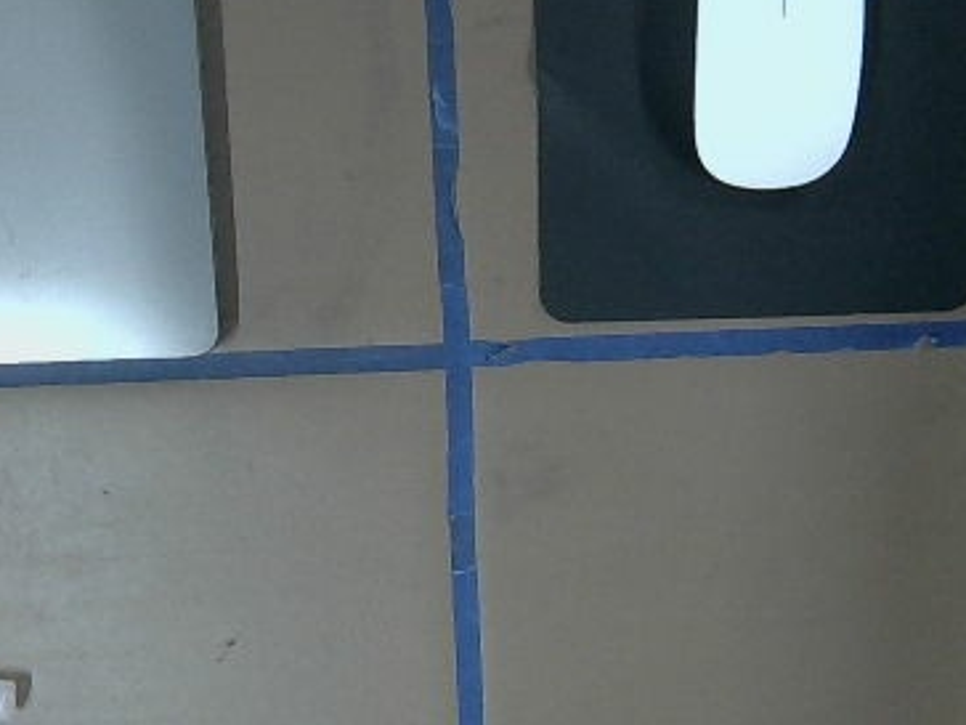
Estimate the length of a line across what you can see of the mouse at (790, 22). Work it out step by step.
Real size ≈ 5.8 cm
Endpoints: (696, 19), (863, 25)
Size in pixels = √((863 − 696)² + (25 − 19)²) = 167 px
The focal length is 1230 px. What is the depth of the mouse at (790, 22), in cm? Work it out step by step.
Distance = focal length × real size / size in pixels = 1230 × 5.8 / 167 = 42.7 cm
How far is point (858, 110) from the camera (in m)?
0.454
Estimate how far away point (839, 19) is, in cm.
42.8
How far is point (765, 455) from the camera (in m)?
0.478
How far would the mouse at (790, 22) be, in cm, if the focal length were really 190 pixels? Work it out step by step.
Distance = focal length × real size / size in pixels = 190 × 5.8 / 167 = 6.6 cm
